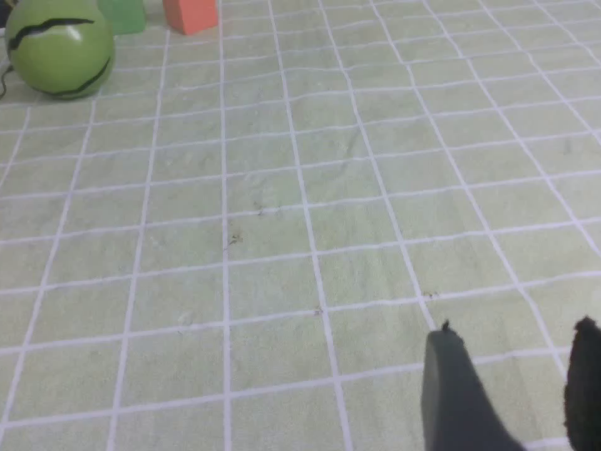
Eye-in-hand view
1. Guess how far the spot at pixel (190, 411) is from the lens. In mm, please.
Maybe 238 millimetres.
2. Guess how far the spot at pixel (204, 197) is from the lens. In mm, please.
Maybe 343 millimetres.
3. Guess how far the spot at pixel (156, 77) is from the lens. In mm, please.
Maybe 459 millimetres.
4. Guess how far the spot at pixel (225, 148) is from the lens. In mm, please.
Maybe 380 millimetres.
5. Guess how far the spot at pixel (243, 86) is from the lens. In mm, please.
Maybe 438 millimetres.
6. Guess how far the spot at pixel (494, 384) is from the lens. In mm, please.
Maybe 237 millimetres.
